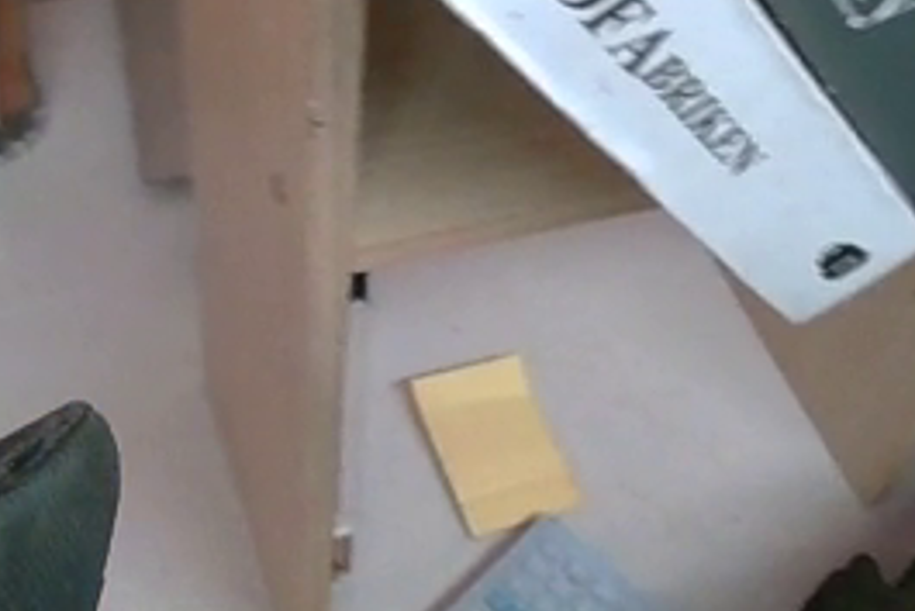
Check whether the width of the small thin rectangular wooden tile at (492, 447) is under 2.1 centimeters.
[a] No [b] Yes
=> a
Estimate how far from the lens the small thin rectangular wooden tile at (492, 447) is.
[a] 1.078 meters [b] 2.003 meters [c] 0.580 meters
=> c
